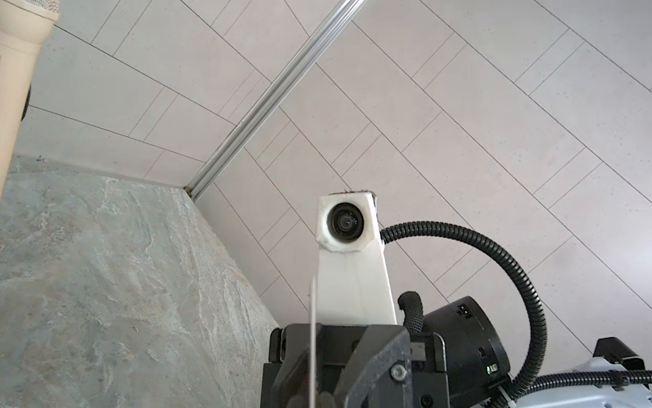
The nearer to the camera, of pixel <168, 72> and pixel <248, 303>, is pixel <168, 72>.
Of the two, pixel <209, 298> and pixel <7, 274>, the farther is pixel <209, 298>.
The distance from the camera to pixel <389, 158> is 78.6 centimeters.
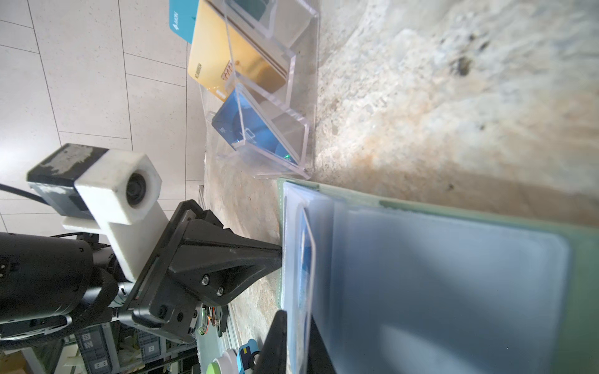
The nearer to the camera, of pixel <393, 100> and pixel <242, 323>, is pixel <393, 100>.
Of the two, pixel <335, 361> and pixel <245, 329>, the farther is pixel <245, 329>.
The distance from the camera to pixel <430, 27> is 7.4 centimeters.
